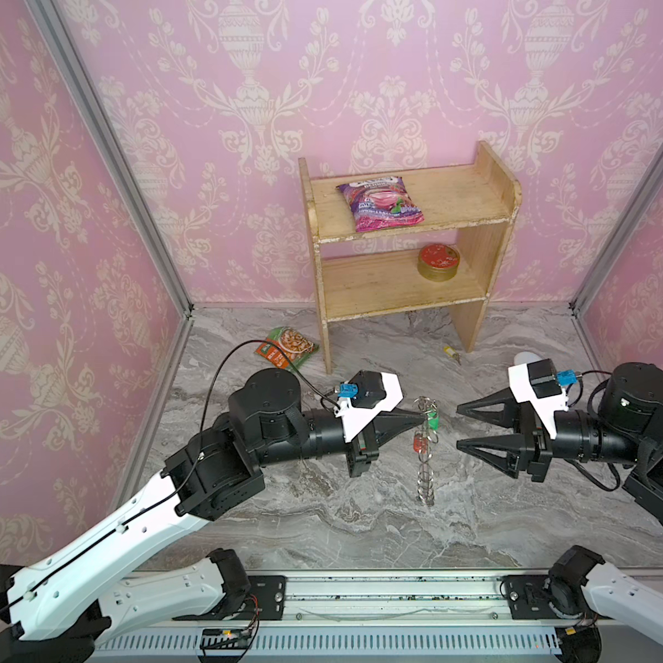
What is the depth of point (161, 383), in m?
1.117
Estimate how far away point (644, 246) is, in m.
1.007
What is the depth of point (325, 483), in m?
0.888
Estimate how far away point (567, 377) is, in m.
0.426
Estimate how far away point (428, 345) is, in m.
1.141
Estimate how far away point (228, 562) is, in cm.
67.1
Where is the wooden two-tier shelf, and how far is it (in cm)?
(440, 239), 108.9 cm
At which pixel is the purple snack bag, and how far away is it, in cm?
(383, 203), 77.2 cm
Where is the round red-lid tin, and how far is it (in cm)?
(438, 263), 98.0 cm
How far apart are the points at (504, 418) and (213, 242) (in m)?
0.895
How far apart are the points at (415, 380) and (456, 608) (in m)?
0.506
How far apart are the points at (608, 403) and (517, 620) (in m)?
0.510
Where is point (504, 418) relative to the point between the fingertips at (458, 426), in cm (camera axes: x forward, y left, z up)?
1.6, -6.4, 0.7
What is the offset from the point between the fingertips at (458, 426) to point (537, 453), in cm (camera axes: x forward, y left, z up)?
-7.2, -7.0, -1.6
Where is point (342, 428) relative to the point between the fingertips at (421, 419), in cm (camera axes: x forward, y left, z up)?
-5.2, 9.8, -0.1
